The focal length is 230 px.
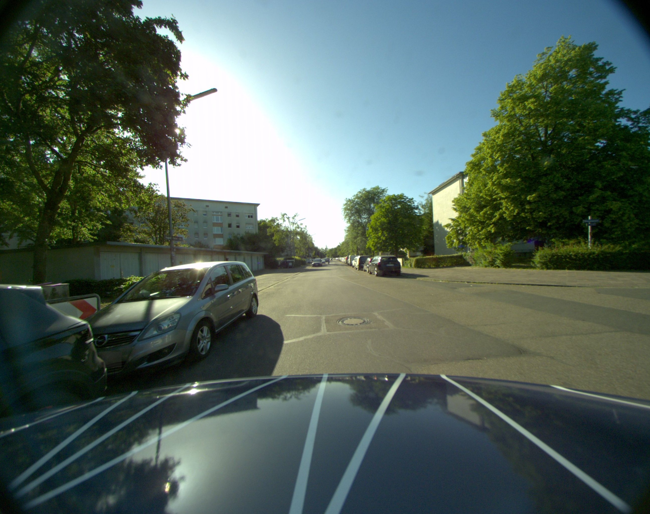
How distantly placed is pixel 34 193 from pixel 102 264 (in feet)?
15.8

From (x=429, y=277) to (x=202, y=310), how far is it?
13854 mm

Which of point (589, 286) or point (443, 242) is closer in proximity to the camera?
point (589, 286)

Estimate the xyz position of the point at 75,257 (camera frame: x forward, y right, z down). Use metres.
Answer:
(11.42, -12.53, -0.12)

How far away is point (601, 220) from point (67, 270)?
32565 mm

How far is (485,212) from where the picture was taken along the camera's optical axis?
19145 millimetres

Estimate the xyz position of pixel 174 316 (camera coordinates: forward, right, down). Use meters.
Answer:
(3.45, -2.30, 0.86)

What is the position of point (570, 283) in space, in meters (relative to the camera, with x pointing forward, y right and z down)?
(9.76, 10.43, 1.04)

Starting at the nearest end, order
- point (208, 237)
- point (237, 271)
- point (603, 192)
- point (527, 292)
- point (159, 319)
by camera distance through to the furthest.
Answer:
point (159, 319)
point (237, 271)
point (527, 292)
point (603, 192)
point (208, 237)

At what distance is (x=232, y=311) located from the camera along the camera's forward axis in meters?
4.84

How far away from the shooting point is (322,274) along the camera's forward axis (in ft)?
77.5

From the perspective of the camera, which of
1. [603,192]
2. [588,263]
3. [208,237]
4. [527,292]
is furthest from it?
[208,237]

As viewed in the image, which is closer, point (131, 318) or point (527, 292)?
point (131, 318)

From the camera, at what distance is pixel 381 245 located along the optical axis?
34851 millimetres

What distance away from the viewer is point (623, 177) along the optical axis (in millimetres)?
14921

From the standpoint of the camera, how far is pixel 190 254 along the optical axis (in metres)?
19.4

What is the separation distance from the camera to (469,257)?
20635 mm

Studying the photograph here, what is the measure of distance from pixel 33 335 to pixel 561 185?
77.4 feet

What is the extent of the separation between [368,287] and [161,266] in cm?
1453

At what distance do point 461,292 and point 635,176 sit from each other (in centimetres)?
1608

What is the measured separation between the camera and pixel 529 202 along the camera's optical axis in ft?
55.2

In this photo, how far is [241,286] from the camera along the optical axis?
5920 millimetres

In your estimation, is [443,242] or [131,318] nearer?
[131,318]
